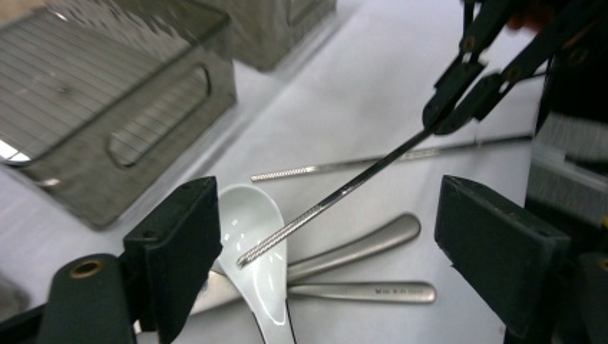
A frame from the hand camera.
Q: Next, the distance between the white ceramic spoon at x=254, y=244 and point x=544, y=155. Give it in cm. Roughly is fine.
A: 126 cm
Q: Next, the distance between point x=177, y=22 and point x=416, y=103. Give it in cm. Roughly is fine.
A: 22 cm
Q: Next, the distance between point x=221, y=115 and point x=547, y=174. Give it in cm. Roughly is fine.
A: 120 cm
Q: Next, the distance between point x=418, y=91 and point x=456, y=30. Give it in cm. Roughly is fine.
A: 13 cm
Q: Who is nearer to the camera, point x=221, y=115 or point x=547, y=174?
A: point x=221, y=115
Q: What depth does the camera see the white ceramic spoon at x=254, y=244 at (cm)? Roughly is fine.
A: 17 cm
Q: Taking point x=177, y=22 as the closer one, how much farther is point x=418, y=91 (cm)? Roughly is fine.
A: 5 cm
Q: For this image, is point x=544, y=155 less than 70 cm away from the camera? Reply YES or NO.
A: NO
